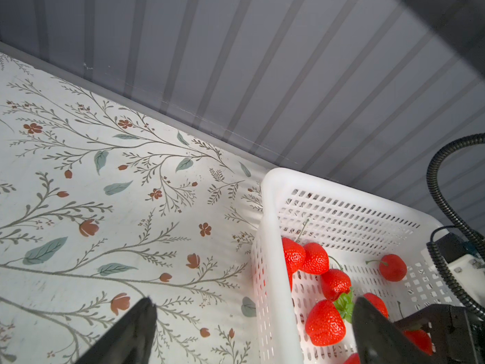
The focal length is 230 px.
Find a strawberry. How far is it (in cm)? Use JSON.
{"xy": [324, 325], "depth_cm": 24.5}
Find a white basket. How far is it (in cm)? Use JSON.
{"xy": [363, 226], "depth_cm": 33.1}
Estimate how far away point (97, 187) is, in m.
0.249
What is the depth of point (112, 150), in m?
0.282
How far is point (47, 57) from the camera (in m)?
0.333
